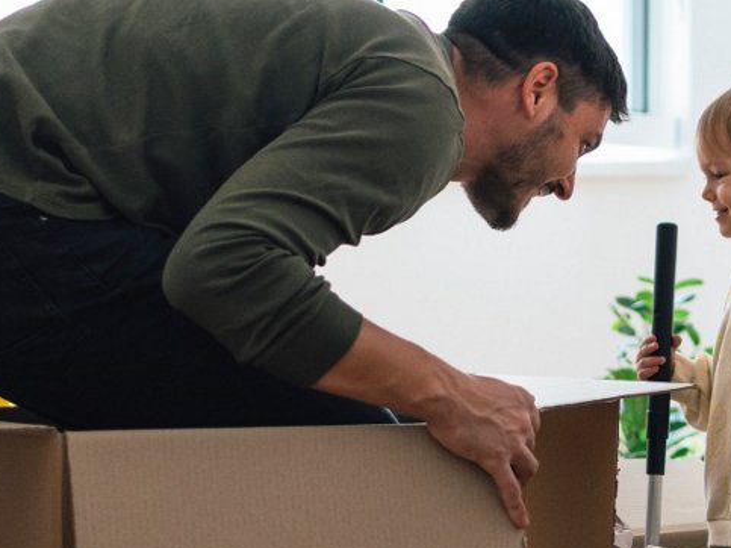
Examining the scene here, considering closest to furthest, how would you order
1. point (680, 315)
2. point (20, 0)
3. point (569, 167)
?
point (569, 167) < point (680, 315) < point (20, 0)

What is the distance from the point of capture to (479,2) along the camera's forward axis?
1.65m

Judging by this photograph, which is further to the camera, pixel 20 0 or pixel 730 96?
pixel 20 0

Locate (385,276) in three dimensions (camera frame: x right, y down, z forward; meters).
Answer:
(0.05, 0.01, 3.51)

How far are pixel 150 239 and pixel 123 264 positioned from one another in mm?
41

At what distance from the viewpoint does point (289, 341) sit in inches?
47.1

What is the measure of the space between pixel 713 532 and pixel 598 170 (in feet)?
5.78

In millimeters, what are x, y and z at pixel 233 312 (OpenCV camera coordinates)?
(-104, 31, 1184)

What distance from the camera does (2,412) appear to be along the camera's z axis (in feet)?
4.90

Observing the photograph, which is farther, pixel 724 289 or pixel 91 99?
pixel 724 289

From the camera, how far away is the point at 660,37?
3.73m

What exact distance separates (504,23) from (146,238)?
19.9 inches

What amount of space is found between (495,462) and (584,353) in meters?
2.40

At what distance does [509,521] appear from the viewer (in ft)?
3.97

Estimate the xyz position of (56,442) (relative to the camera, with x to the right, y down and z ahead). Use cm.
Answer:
(-22, 12, 110)

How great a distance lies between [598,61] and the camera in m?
1.67

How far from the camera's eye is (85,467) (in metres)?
1.09

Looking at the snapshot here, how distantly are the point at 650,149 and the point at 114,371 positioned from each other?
8.53 feet

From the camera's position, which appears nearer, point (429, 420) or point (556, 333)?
point (429, 420)

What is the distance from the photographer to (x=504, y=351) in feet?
11.6

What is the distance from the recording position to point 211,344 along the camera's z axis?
1.34 meters

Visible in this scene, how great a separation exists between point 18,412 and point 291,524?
1.51ft

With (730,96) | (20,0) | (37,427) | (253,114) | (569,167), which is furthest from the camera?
(20,0)
